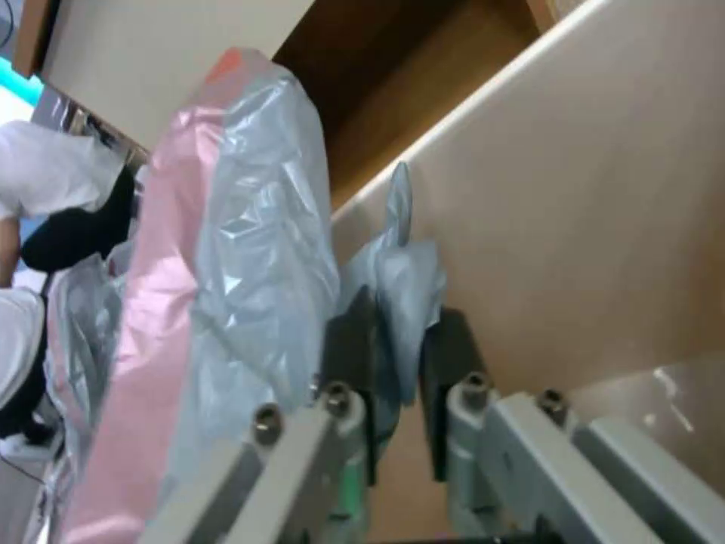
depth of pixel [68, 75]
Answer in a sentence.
The camera is separated from pixel [68, 75] by 353 mm.

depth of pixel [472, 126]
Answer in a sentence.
The camera is separated from pixel [472, 126] by 179 mm.

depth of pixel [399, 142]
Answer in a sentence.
The camera is separated from pixel [399, 142] by 520 mm.

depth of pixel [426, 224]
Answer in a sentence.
The camera is separated from pixel [426, 224] by 215 mm.

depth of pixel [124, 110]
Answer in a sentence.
The camera is separated from pixel [124, 110] by 382 mm.

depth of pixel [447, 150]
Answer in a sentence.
The camera is separated from pixel [447, 150] by 189 mm.

